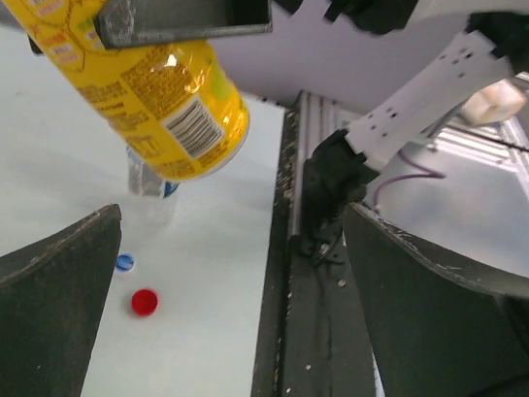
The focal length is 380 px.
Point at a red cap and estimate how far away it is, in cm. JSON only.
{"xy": [146, 299], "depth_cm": 46.2}
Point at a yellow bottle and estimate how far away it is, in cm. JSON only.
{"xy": [167, 96], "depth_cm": 17.6}
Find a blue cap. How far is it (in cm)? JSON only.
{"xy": [126, 261], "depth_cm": 48.1}
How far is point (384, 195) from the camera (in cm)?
69.2
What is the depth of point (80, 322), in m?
0.110
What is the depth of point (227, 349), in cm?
45.4
